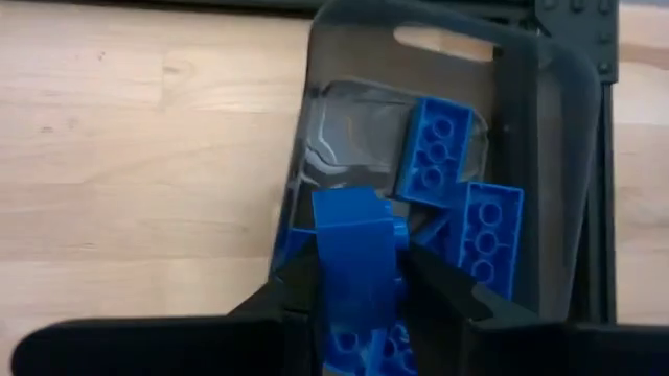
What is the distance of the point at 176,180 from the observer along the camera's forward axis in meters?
0.21

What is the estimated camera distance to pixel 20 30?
20.5 centimetres

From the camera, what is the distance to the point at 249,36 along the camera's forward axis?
0.719 ft

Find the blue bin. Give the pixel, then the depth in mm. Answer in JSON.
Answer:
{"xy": [544, 157], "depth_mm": 201}

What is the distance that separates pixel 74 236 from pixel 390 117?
0.21 metres

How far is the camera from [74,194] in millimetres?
206

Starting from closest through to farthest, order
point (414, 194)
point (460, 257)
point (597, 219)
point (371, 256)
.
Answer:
point (371, 256)
point (460, 257)
point (414, 194)
point (597, 219)

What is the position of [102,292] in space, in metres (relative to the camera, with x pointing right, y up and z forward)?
(-0.144, -0.064, 0.206)

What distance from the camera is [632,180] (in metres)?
0.25

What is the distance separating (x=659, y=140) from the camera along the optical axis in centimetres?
24.9

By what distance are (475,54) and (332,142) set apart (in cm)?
11.6

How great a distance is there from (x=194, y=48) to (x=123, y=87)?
0.05 m

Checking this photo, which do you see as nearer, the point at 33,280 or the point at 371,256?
the point at 371,256

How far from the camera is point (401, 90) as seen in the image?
22.5 cm

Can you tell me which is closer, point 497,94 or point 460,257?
point 460,257

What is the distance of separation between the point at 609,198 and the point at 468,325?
231 millimetres

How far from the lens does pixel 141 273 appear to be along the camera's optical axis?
0.21 metres

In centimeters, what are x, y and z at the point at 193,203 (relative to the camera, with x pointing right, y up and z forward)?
(-9.0, -0.8, 21.4)
